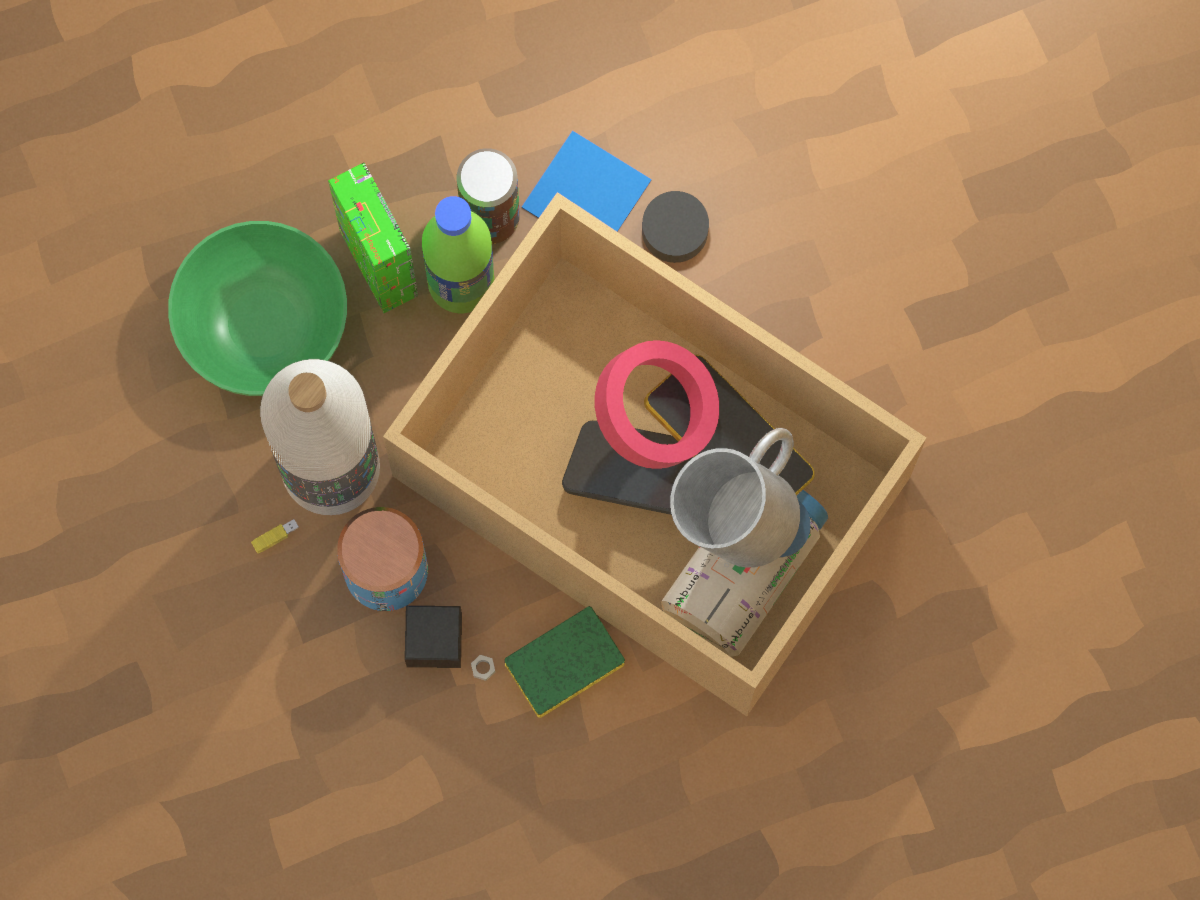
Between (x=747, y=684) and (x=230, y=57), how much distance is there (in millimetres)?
772

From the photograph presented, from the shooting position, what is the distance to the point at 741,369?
11.522 ft

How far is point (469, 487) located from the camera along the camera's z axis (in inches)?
131.80

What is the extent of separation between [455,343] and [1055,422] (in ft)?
1.829

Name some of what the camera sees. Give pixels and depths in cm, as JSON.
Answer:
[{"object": "can", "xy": [491, 190], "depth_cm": 343.8}]

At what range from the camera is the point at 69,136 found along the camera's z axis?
11.762 ft

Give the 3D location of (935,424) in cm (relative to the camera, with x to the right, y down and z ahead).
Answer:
(29.9, -2.3, 353.5)

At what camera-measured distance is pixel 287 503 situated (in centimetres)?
351.7

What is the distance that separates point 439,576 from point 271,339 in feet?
0.861

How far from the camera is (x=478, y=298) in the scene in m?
3.520

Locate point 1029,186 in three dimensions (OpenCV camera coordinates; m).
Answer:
(0.388, -0.238, 3.580)

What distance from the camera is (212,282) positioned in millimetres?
3540

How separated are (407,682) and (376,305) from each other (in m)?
0.343

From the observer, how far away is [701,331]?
347.8cm

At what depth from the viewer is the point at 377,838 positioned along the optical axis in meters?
3.457
